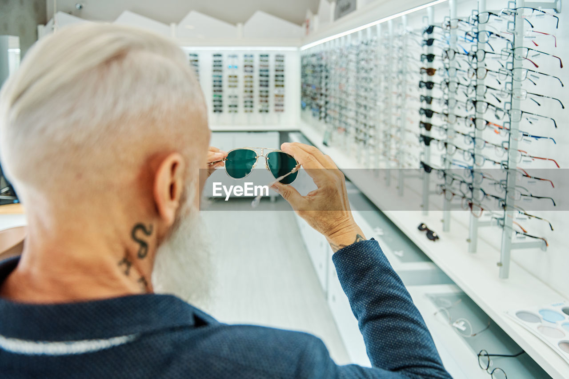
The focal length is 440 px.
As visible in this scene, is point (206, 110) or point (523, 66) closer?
point (206, 110)

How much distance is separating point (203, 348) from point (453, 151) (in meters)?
2.42

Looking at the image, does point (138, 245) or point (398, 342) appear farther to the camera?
point (398, 342)

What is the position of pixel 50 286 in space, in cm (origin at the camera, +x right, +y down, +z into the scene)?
(-33, 14, 62)

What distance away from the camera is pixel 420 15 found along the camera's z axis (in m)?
3.34

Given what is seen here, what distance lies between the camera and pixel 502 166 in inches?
82.2

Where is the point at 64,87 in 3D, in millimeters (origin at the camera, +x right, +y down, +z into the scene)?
(-291, -135, 576)

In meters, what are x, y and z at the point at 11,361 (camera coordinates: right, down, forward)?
(-0.36, 0.22, 0.57)

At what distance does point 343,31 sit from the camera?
4504 millimetres

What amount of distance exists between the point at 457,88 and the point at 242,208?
5.00m

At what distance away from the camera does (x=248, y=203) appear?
742 cm

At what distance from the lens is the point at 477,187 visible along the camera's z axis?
2320 mm

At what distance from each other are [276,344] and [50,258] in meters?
0.34

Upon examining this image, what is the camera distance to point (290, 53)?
8281mm

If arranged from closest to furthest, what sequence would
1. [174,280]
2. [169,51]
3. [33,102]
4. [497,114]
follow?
[33,102]
[169,51]
[174,280]
[497,114]

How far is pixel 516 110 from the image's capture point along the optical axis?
1.86m

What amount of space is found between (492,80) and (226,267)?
3205mm

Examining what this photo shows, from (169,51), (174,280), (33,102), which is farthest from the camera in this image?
(174,280)

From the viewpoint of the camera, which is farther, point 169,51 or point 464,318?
point 464,318

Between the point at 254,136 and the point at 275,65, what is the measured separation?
1382mm

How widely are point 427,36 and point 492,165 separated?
0.90m

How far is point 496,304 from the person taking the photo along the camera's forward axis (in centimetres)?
174

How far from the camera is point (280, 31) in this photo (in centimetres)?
871
